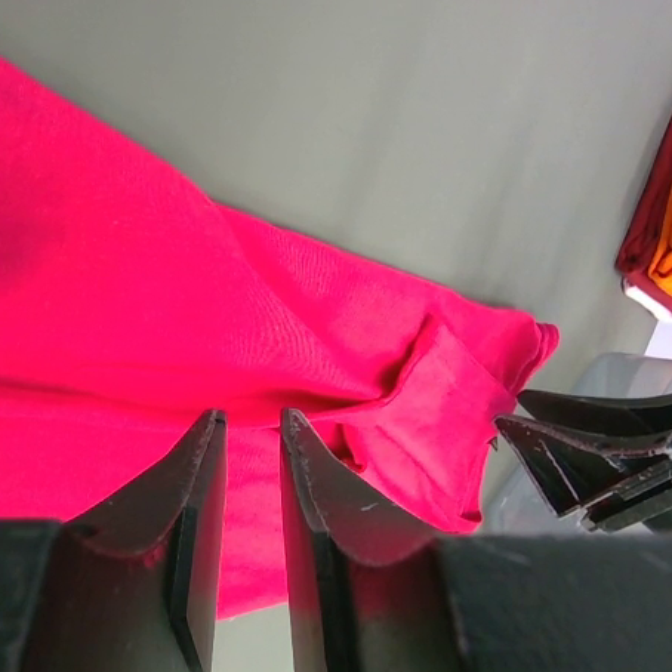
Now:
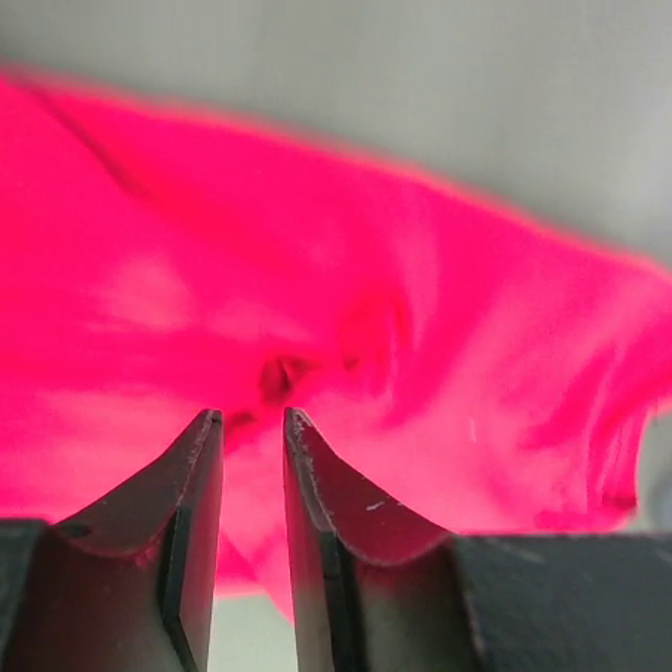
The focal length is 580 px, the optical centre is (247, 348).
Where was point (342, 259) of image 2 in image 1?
[354, 329]
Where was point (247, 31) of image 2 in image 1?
[325, 166]
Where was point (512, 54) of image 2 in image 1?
[449, 193]
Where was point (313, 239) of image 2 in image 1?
[340, 313]
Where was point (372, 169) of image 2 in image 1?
[376, 265]
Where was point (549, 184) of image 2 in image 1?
[457, 279]
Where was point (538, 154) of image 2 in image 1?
[454, 259]
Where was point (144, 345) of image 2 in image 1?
[231, 394]
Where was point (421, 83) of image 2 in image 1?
[405, 208]
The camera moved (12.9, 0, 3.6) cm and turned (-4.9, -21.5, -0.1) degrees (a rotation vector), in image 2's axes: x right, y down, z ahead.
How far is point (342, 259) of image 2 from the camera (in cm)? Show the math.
Match in image 1: (354, 329)
Lens distortion: small
With the camera's turn undone = (354, 329) rotated by (4.9, 21.5, 0.1) degrees = (611, 272)
Shift in x = 611 - 342 = 269 px
Pixels from centre = 611 - 247 = 364 px
Depth = (focal length × move right - pixels from centre × move ahead) / shift = (580 × 12.9 - 364 × 3.6) / 269 = (7482 - 1310.4) / 269 = 6171.6 / 269 = 22.9 cm
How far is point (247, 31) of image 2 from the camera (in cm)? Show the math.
Match in image 1: (325, 166)
Lens distortion: small
With the camera's turn undone = (325, 166) rotated by (4.9, 21.5, 0.1) degrees = (579, 80)
Shift in x = 579 - 247 = 332 px
Pixels from centre = 579 - 247 = 332 px
Depth = (focal length × move right - pixels from centre × move ahead) / shift = (580 × 12.9 - 332 × 3.6) / 332 = (7482 - 1195.2) / 332 = 6286.8 / 332 = 18.9 cm
